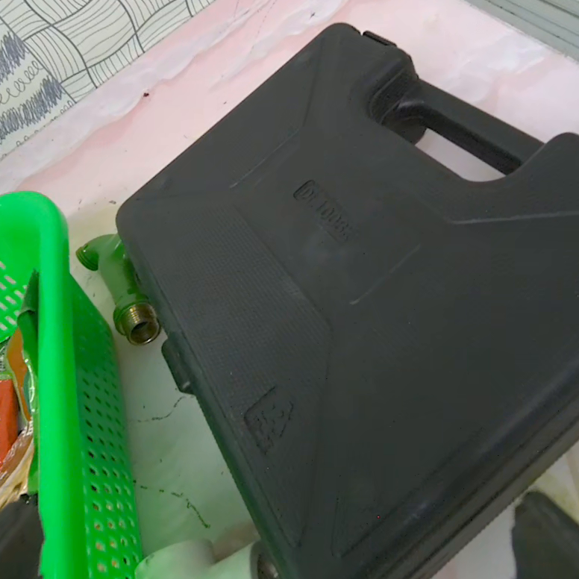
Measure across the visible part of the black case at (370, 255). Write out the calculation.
True span ≈ 22.8 cm
Edge pixels: (234, 107), (556, 457)
Apparent span = √((556 − 234)² + (457 − 107)²) = 476 px
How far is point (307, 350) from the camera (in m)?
0.197
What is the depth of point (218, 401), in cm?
20.0
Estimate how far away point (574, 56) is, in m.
0.303
